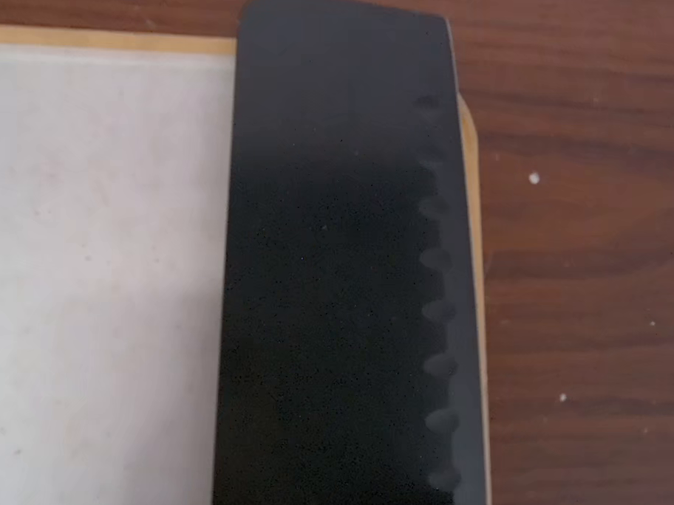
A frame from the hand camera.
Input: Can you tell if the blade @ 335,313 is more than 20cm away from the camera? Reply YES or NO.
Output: NO
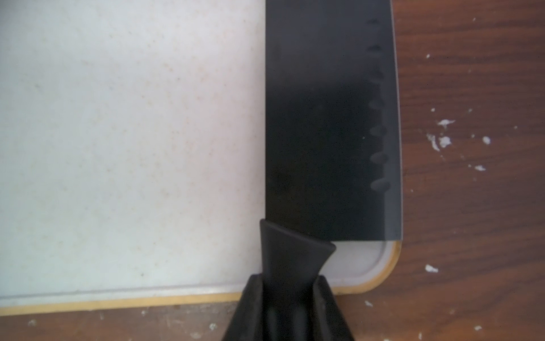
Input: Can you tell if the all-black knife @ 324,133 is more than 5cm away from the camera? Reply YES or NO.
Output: YES
